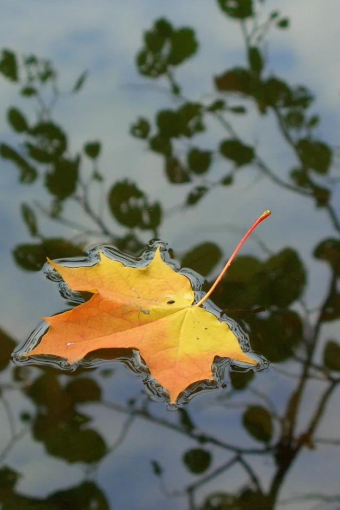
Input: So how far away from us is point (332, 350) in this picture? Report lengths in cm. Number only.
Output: 32.5
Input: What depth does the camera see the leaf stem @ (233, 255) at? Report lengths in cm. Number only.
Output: 35.1
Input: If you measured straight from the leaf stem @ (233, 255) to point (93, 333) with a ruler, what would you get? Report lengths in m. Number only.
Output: 0.090
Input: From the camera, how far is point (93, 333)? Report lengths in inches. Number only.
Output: 11.7
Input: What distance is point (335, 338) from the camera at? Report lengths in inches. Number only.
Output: 13.0
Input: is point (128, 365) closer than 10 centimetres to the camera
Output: no
